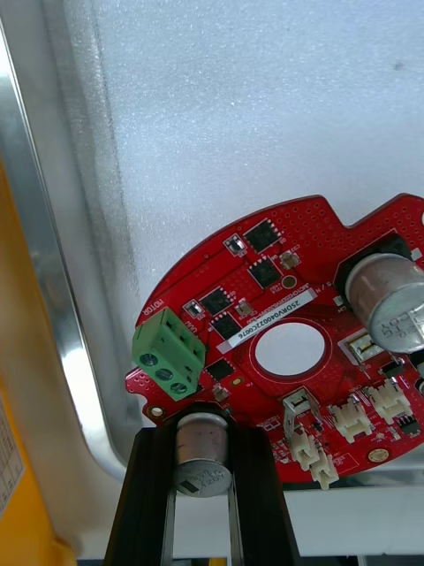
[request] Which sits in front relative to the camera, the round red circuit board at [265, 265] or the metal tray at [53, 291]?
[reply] the round red circuit board
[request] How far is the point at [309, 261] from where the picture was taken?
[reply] approximately 0.086 m
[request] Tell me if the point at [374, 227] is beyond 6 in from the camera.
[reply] no
